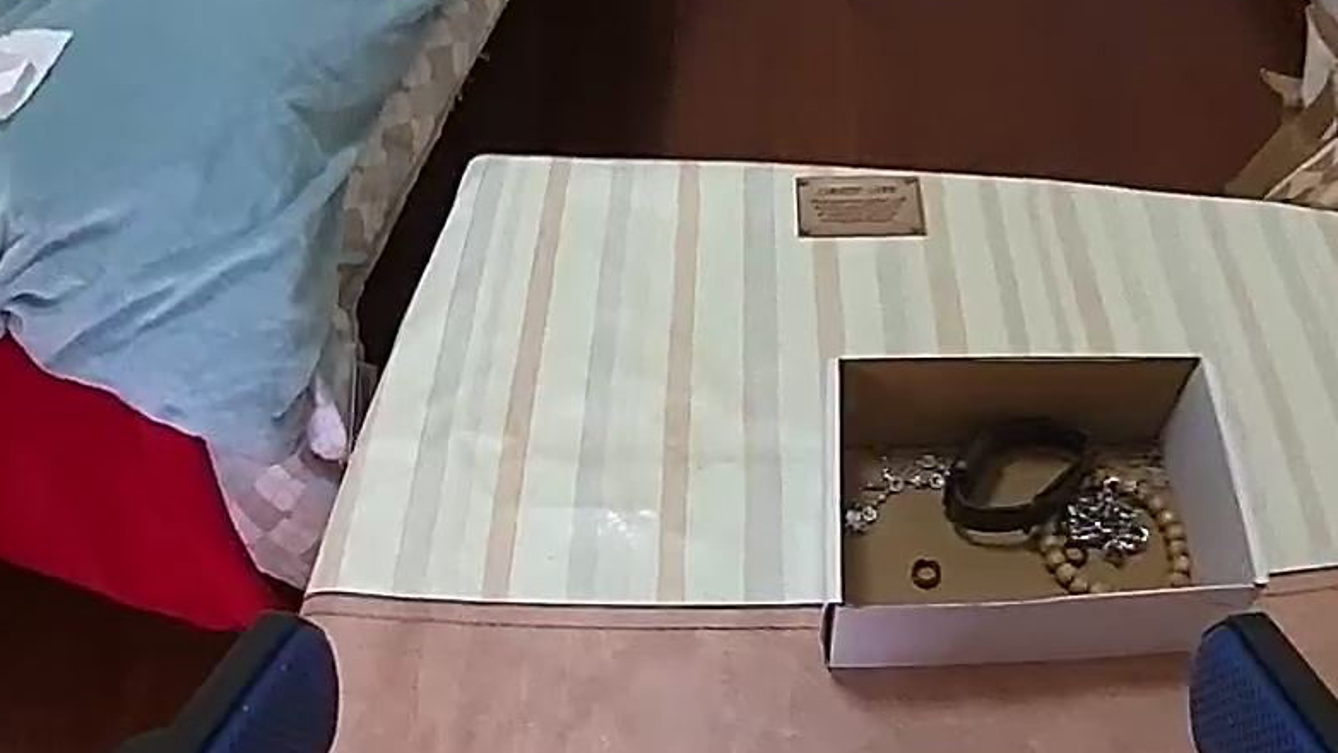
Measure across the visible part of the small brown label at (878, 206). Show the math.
Physical span ≈ 7.5 cm
Opposite edges: (798, 206), (923, 206)
Apparent span = 923 - 798 = 125 px
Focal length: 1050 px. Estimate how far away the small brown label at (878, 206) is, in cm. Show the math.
Depth = focal length * physical span / apparent span = 1050 * 7.5 / 125 = 63.0 cm
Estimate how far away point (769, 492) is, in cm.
50.2
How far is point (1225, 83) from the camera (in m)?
1.428
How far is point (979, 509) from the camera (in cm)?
46.3
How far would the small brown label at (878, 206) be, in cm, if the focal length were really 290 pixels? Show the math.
Depth = focal length * physical span / apparent span = 290 * 7.5 / 125 = 17.4 cm
